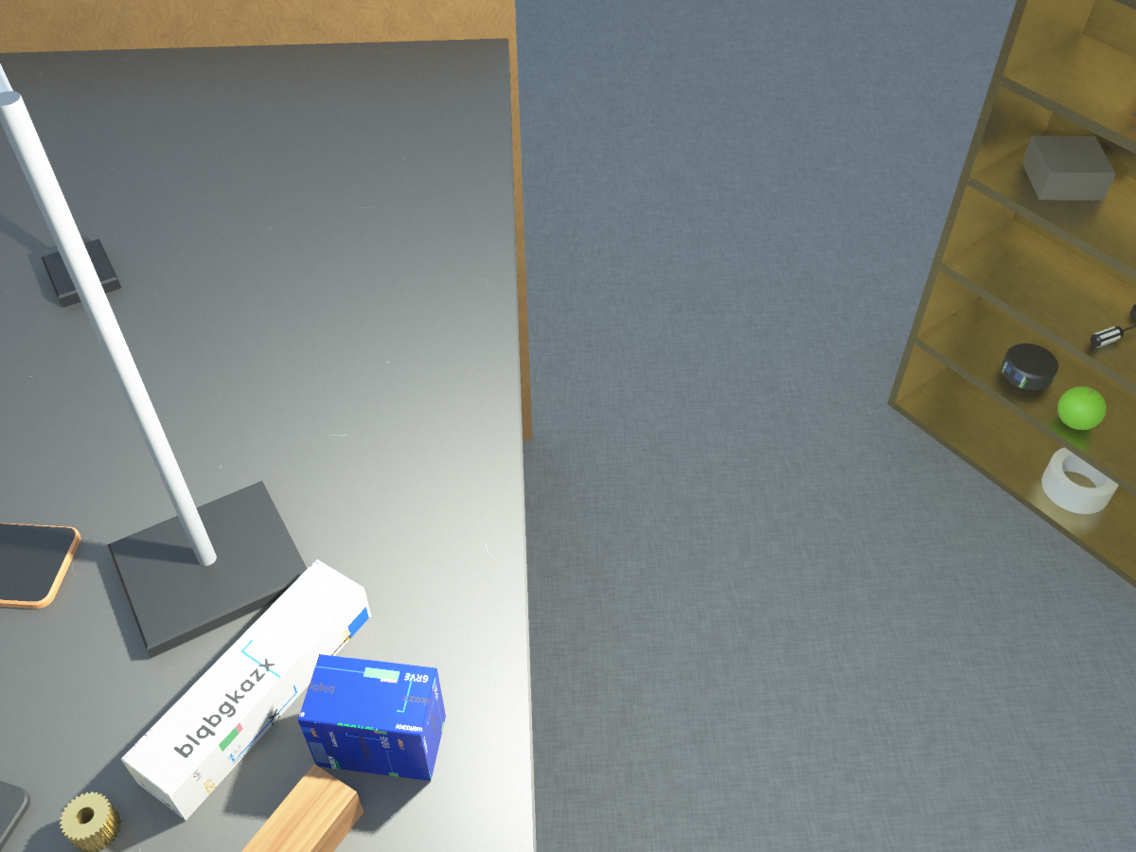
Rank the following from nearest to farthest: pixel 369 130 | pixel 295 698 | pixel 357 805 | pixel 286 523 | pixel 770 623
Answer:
pixel 357 805 → pixel 295 698 → pixel 286 523 → pixel 369 130 → pixel 770 623

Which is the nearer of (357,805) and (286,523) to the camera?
(357,805)

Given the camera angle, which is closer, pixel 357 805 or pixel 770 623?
pixel 357 805

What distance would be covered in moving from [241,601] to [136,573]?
8.9 cm

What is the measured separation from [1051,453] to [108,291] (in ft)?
5.222

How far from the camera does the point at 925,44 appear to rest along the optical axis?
2919mm

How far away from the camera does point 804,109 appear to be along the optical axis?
2709 millimetres

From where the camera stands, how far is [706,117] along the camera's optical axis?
8.805 feet

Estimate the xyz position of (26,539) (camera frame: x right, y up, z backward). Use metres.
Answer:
(-0.427, -0.089, -0.851)

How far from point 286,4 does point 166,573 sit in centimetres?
82.1

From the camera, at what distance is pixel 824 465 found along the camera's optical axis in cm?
193.4

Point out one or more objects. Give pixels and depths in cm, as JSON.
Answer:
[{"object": "gear", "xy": [90, 822], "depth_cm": 68.5}]

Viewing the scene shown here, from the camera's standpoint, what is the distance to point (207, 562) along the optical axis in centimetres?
82.3

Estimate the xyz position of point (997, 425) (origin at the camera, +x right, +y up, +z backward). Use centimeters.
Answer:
(78.8, 0.1, -197.7)

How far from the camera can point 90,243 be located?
1.086 m

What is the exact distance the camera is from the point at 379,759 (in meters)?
0.711

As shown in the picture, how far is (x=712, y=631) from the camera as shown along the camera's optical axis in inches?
67.15

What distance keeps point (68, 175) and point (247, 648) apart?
69.8 centimetres
